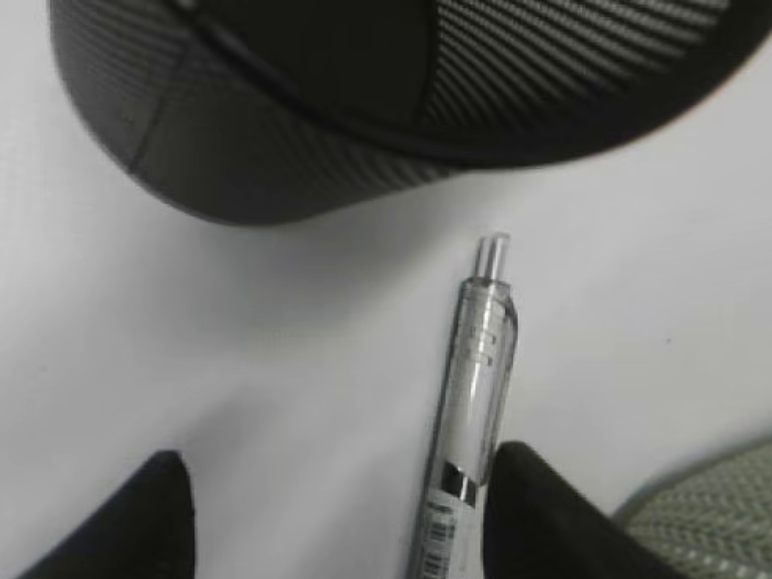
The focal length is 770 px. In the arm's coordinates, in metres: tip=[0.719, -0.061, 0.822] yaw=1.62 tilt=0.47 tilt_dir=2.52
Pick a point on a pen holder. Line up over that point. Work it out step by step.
Pen holder: pixel (256, 110)
Going straight down, the gripper lands at: (278, 455)
Error right in the image ≈ -0.023 m
Error up in the image ≈ 0.050 m
Image right, in the arm's axes = (cos(yaw), sin(yaw)) = (cos(1.62), sin(1.62)) = (-0.049, 0.999)
Image up, in the arm's axes = (-sin(yaw), cos(yaw)) = (-0.999, -0.049)
Move = error right × image right + error up × image up = -0.023 × (-0.049, 0.999) + 0.050 × (-0.999, -0.049) = (-0.049, -0.025) m
Target = tip + move = (0.719, -0.061) + (-0.049, -0.025) = (0.670, -0.086) m
Distance to move = √((-0.049)² + (-0.025)²) = 0.055 m
Lined up before moving (within 0.02 m)? 0.055 ≥ 0.02, so no
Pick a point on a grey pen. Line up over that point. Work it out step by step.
Grey pen: pixel (482, 349)
Going straight down, the gripper lands at: (278, 455)
Error right in the image ≈ 0.047 m
Error up in the image ≈ 0.022 m
Image right, in the arm's axes = (cos(yaw), sin(yaw)) = (cos(1.62), sin(1.62)) = (-0.049, 0.999)
Image up, in the arm's axes = (-sin(yaw), cos(yaw)) = (-0.999, -0.049)
Move = error right × image right + error up × image up = 0.047 × (-0.049, 0.999) + 0.022 × (-0.999, -0.049) = (-0.024, 0.046) m
Target = tip + move = (0.719, -0.061) + (-0.024, 0.046) = (0.695, -0.015) m
Distance to move = √((-0.024)² + 0.046²) = 0.052 m
Lined up before moving (within 0.02 m)? 0.052 ≥ 0.02, so no
